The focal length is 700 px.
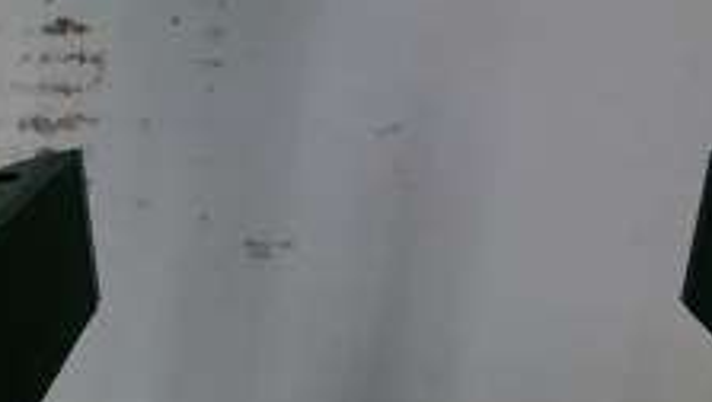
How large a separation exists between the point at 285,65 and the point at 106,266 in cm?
9.2

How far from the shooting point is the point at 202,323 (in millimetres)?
234

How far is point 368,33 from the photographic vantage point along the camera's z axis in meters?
0.231

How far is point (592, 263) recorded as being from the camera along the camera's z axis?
22.7 cm

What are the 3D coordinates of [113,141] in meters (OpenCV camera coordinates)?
(-0.084, -0.020, 0.236)

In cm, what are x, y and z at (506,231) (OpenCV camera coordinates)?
(4.8, 1.0, 22.8)

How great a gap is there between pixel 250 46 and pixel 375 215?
0.071 metres

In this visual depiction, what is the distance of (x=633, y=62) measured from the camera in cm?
22.6

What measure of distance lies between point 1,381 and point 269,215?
0.156 metres

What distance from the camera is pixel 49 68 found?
23.7 cm

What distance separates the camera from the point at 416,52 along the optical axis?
0.230m

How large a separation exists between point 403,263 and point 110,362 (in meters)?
0.106

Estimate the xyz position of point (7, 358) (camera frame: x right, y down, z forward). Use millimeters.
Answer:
(-41, 18, 80)

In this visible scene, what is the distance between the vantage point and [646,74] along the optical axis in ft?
0.741

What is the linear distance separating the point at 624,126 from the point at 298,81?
0.352ft

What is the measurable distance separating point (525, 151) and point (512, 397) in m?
0.080

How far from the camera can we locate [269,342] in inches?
9.17

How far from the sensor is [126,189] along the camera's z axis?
0.773 ft
